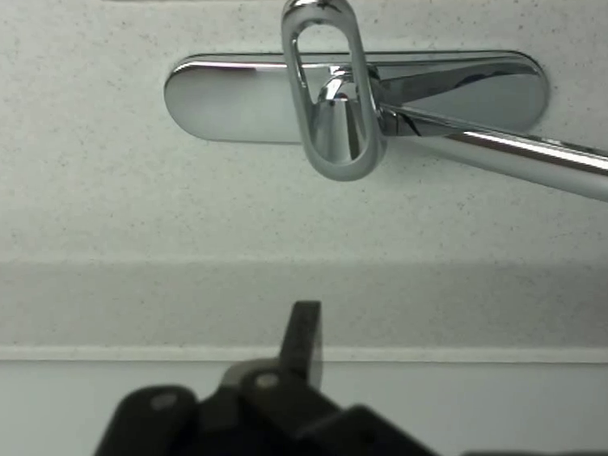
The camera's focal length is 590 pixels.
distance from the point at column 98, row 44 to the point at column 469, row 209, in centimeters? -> 28.0 centimetres.
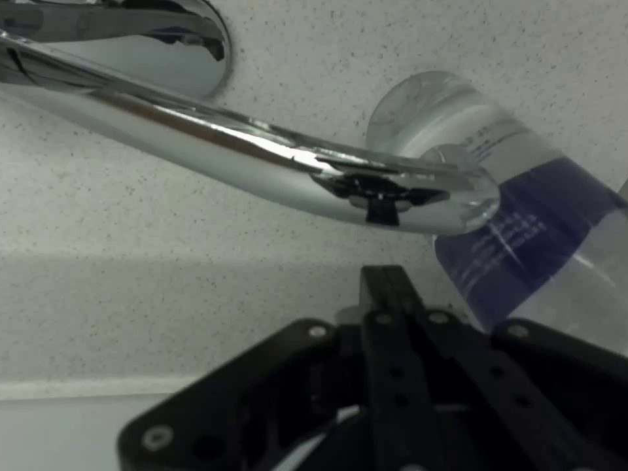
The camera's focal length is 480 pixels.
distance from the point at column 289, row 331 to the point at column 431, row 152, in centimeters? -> 16.9 centimetres.
